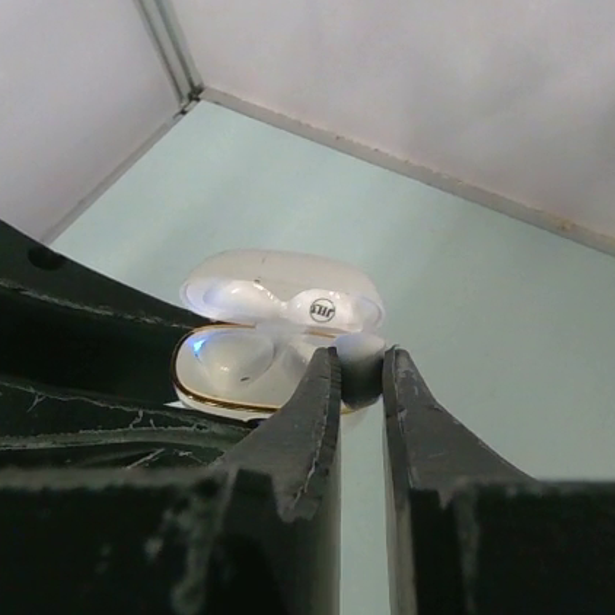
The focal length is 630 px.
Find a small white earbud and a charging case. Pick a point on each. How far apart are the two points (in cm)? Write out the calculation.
Small white earbud: at (232, 353), depth: about 15.9 cm
Charging case: at (318, 303), depth: about 15.9 cm
Gap in the image plane: about 2.5 cm
Depth gap = 15.9 - 15.9 = 0.0 cm
Distance = sqrt(gap in the image plane^2 + depth gap^2) = sqrt(2.5^2 + 0.0^2) = 2.5 cm
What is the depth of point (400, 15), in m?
0.598
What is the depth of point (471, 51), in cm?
58.4
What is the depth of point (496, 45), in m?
0.565
